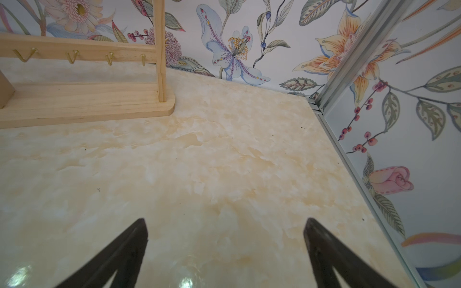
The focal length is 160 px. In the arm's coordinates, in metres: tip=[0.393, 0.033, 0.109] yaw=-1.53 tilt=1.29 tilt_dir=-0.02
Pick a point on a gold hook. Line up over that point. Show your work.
Gold hook: at (34, 50)
Where the gripper would land: (205, 268)
Gap right in the image ≈ -0.233 m
Gap up in the image ≈ 0.169 m
Image right, in the arm's axes = (cos(yaw), sin(yaw)) = (cos(-1.53), sin(-1.53)) = (0.041, -0.999)
Image up, in the arm's axes = (-sin(yaw), cos(yaw)) = (0.999, 0.041)
Move = gap right × image right + gap up × image up = -0.233 × (0.041, -0.999) + 0.169 × (0.999, 0.041) = (0.159, 0.240) m
Goal = tip + move = (0.393, 0.033) + (0.159, 0.240) = (0.552, 0.273) m
Distance to move = √(0.159² + 0.240²) = 0.288 m
Lined up before the move (within 0.02 m)? 0.288 ≥ 0.02, so no
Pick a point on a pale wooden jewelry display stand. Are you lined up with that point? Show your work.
Pale wooden jewelry display stand: at (36, 104)
Where the gripper would land: (205, 268)
Gap right in the image ≈ -0.260 m
Gap up in the image ≈ 0.159 m
Image right, in the arm's axes = (cos(yaw), sin(yaw)) = (cos(-1.53), sin(-1.53)) = (0.041, -0.999)
Image up, in the arm's axes = (-sin(yaw), cos(yaw)) = (0.999, 0.041)
Move = gap right × image right + gap up × image up = -0.260 × (0.041, -0.999) + 0.159 × (0.999, 0.041) = (0.148, 0.266) m
Goal = tip + move = (0.393, 0.033) + (0.148, 0.266) = (0.541, 0.299) m
Distance to move = √(0.148² + 0.266²) = 0.304 m
Lined up (within 0.02 m)? 0.304 ≥ 0.02, so no
